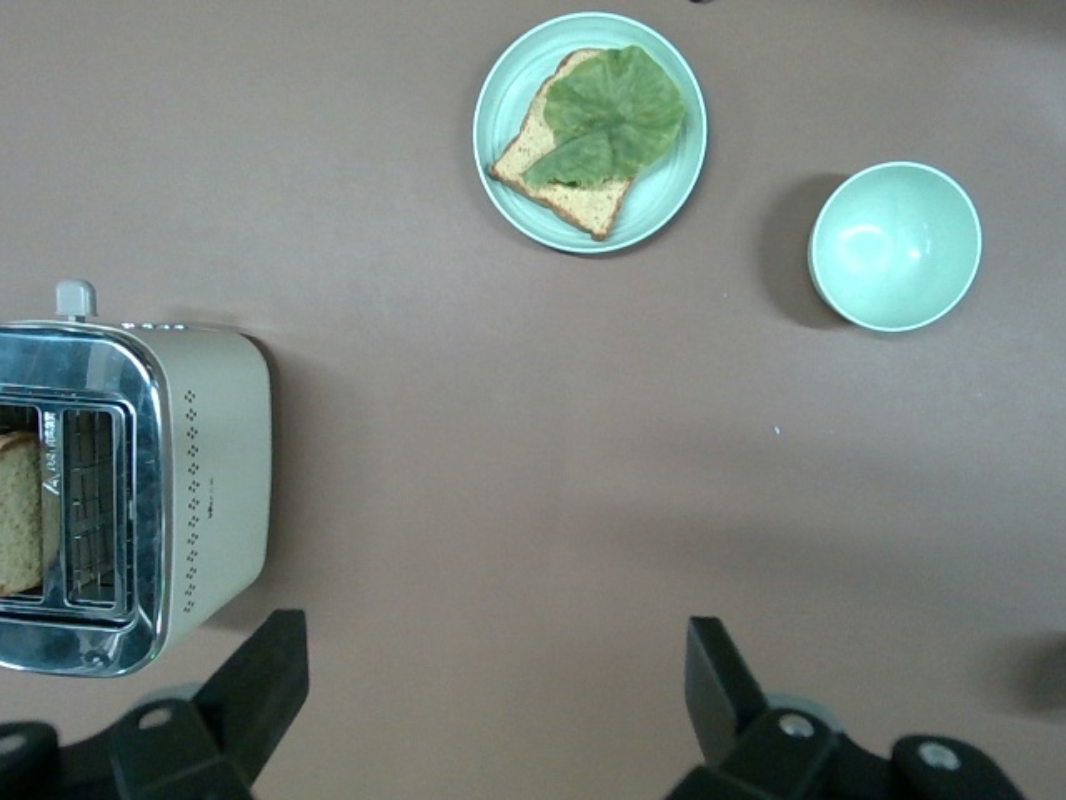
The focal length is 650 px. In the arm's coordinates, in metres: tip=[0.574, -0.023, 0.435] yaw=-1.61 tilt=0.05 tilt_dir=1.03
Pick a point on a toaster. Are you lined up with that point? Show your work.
Toaster: at (145, 415)
Where the gripper would land: (547, 443)
Error right in the image ~ -0.265 m
Error up in the image ~ 0.043 m
Image right, in the arm's axes = (cos(yaw), sin(yaw)) = (cos(-1.61), sin(-1.61)) = (-0.039, -0.999)
Image up, in the arm's axes = (-sin(yaw), cos(yaw)) = (0.999, -0.039)
Move = error right * image right + error up * image up = -0.265 * (-0.039, -0.999) + 0.043 * (0.999, -0.039) = (0.053, 0.263) m
Target = tip + move = (0.574, -0.023) + (0.053, 0.263) = (0.627, 0.240) m
Distance to move = sqrt(0.053**2 + 0.263**2) = 0.268 m
Lined up (within 0.02 m)? 0.268 >= 0.02, so no
